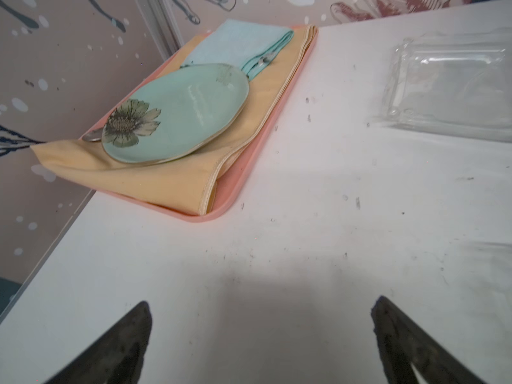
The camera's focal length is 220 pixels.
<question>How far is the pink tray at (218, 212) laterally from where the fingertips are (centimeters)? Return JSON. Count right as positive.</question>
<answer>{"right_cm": -3.5}</answer>
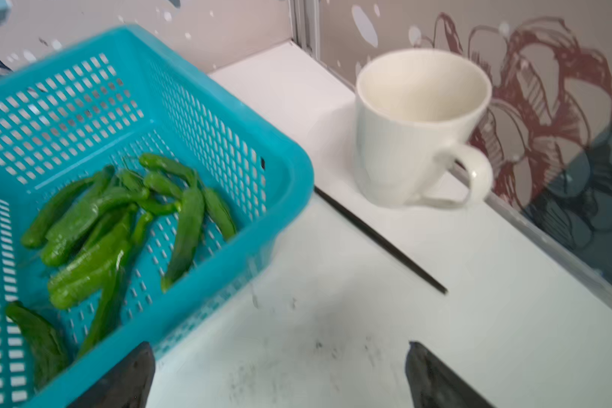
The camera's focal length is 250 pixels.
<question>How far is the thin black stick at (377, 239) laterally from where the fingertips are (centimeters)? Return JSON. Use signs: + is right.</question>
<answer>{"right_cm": 8.5}</answer>
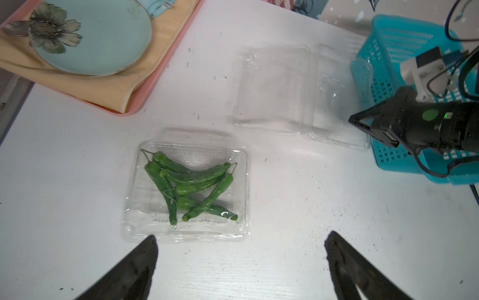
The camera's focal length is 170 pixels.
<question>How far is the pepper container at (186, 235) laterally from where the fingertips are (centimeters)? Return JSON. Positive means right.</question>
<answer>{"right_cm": -8.6}</answer>
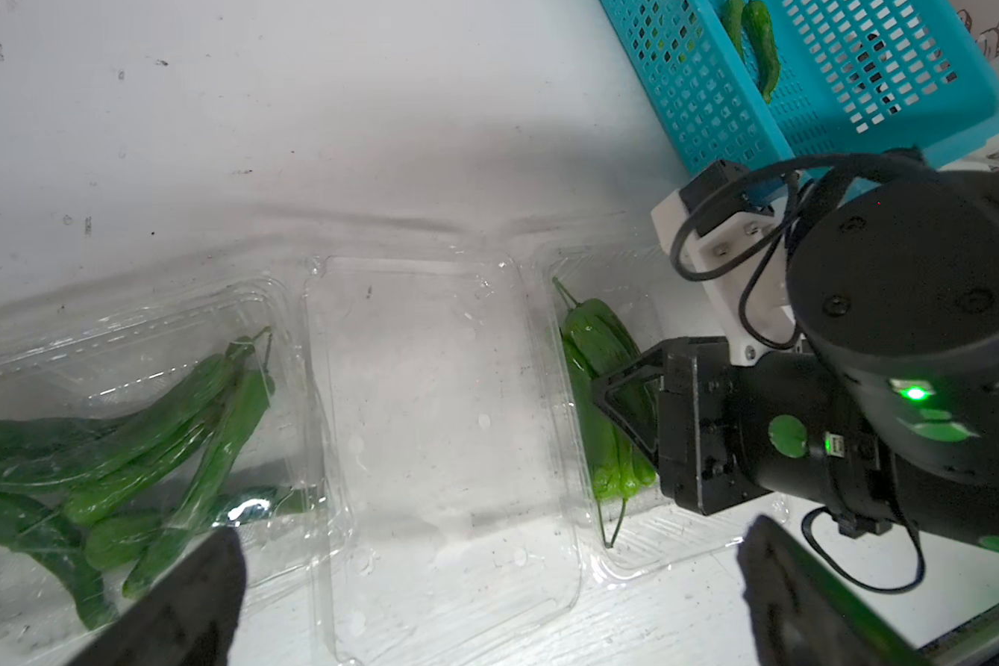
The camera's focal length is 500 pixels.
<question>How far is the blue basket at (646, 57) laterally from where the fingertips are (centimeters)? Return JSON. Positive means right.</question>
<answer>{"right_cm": 13.1}</answer>
